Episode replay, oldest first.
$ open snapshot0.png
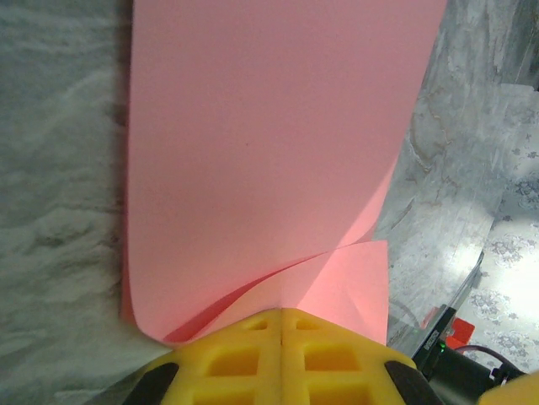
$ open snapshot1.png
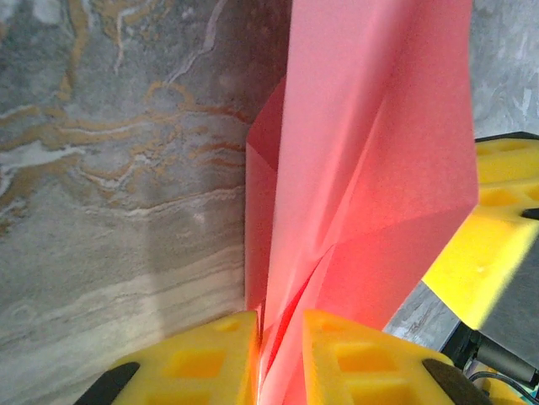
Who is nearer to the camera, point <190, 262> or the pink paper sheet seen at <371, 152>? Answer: Point <190, 262> is closer to the camera.
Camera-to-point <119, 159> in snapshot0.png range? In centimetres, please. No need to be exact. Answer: 5 cm, roughly.
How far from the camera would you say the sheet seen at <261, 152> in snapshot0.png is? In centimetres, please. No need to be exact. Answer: Roughly 7 cm.
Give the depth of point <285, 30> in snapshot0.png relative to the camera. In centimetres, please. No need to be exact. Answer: Roughly 6 cm from the viewpoint.
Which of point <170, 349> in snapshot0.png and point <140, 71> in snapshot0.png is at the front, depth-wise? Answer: Going with point <140, 71> in snapshot0.png.
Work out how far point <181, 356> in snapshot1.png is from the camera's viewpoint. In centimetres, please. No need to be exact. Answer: Its depth is about 7 cm.
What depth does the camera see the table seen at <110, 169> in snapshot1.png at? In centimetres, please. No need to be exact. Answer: I'd estimate 6 cm.
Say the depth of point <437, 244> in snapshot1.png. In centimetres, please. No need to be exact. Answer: 9 cm from the camera.
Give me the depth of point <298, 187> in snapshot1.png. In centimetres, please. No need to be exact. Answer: Looks like 9 cm.
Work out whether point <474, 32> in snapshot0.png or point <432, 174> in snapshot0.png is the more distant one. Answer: The more distant is point <432, 174> in snapshot0.png.
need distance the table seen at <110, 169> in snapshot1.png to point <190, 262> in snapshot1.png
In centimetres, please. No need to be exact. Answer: ~3 cm
